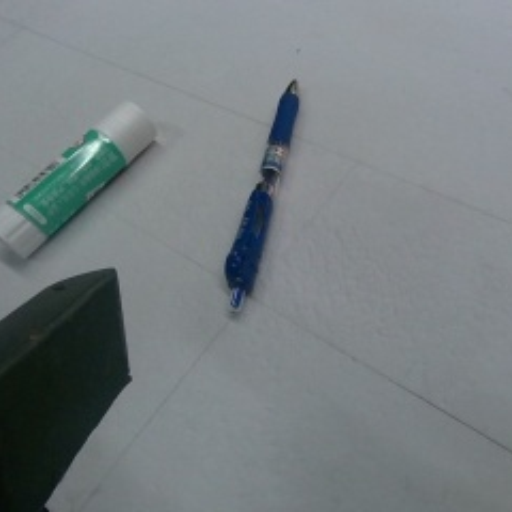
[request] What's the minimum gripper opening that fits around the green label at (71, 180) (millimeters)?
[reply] 24 mm.
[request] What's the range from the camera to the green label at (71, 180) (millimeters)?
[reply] 230 mm.
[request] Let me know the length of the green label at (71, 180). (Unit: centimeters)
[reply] 5.6 cm.
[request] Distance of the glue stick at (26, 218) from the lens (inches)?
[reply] 8.6 in.
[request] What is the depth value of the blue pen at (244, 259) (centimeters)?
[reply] 20.3 cm.
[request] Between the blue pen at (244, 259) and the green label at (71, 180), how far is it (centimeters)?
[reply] 10.2 cm.
